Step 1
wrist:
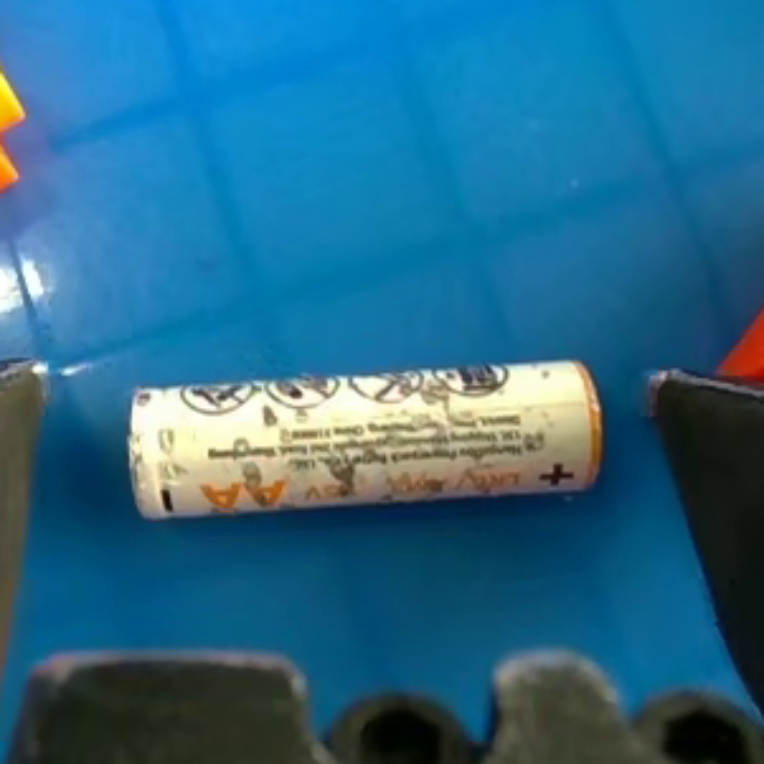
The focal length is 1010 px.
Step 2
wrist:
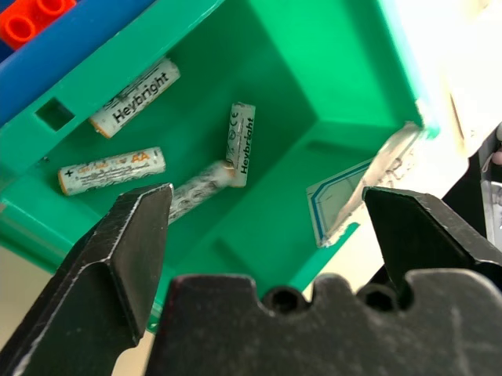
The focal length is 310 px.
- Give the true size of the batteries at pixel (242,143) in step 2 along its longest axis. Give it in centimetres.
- 5.6cm
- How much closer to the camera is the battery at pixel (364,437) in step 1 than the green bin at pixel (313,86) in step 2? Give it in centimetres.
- 11.5cm
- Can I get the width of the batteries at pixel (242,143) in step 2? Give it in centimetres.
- 1.5cm
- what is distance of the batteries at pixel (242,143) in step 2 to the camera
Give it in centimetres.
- 21.0cm
